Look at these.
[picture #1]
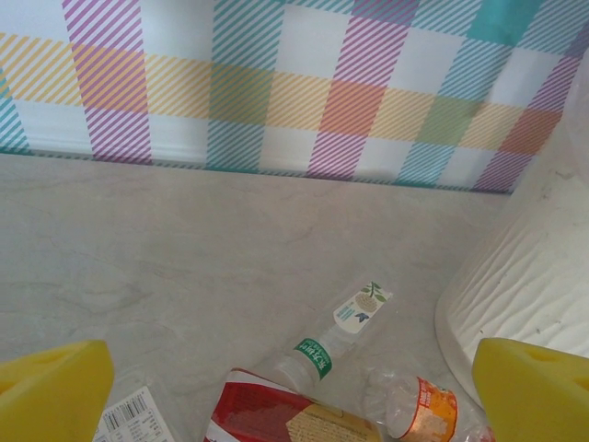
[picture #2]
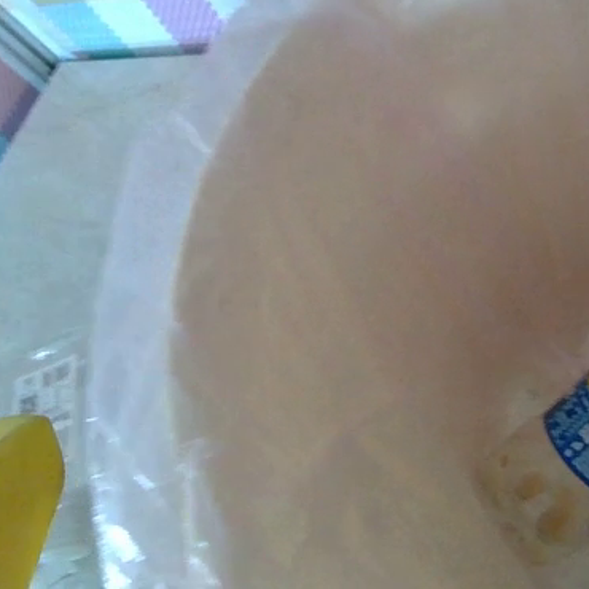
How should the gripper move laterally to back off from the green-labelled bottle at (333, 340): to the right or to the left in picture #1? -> left
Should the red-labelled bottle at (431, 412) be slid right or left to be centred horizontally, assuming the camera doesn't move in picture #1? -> left
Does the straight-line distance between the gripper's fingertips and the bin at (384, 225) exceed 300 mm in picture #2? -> no
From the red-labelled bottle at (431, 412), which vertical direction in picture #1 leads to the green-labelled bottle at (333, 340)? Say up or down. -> up
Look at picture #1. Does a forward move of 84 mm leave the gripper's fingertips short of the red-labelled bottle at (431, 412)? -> yes
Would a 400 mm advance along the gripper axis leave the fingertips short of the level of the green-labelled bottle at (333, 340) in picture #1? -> no
